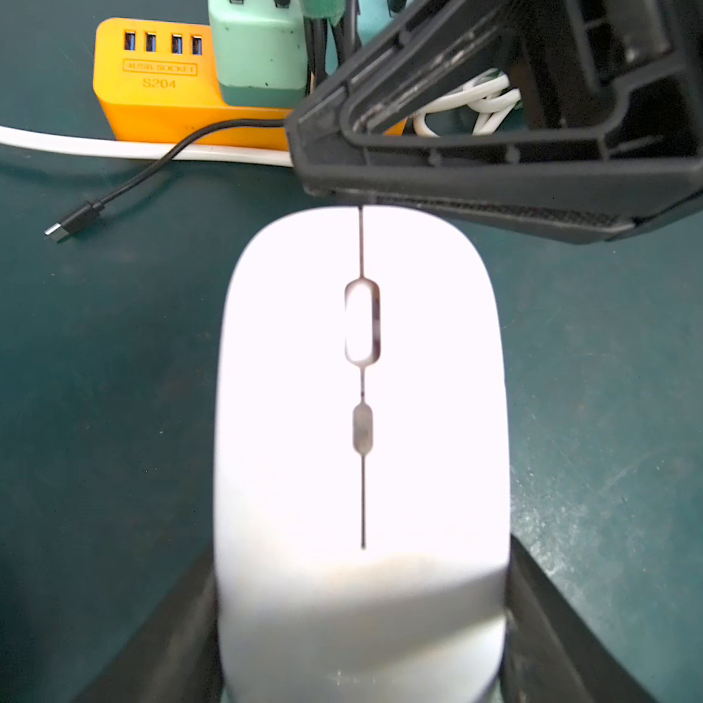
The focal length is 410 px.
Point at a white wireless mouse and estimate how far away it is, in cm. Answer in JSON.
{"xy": [363, 511], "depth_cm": 7.5}
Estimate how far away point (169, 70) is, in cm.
19.6
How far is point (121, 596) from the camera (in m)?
0.163
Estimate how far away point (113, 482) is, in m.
0.173
